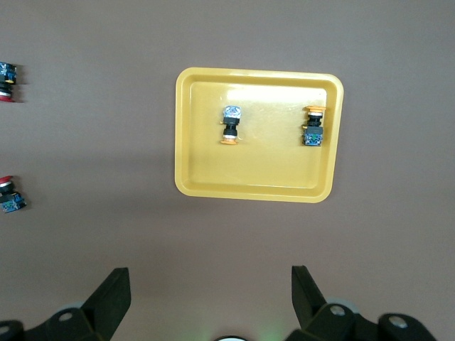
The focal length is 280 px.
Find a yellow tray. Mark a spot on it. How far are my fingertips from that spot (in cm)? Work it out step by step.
Where the fingertips would meet: at (210, 271), depth ≈ 16.4 cm
Yellow tray: at (271, 167), depth ≈ 60.1 cm
Ahead = object depth - fingertip depth = 60.1 - 16.4 = 43.7 cm
Right of the fingertips ≈ 10.3 cm
Down from the fingertips ≈ -6.9 cm
Straight-line distance = √(ahead² + right² + down²) = √(43.7² + 10.3² + (-6.9)²) = 45.4 cm
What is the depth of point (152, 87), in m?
0.576
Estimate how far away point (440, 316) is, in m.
0.651
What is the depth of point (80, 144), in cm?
60.4
